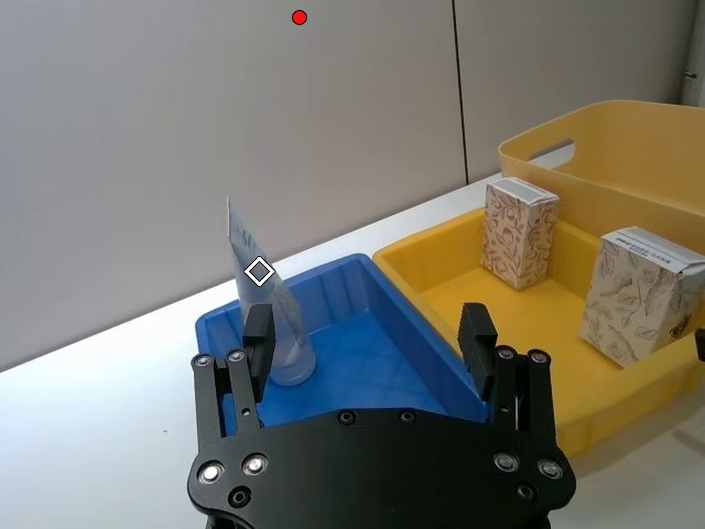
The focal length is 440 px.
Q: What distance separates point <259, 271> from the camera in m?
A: Around 0.31 meters.
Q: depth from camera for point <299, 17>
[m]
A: I'd say 0.45 meters.
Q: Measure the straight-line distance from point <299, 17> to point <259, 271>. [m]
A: 0.30 meters or so.
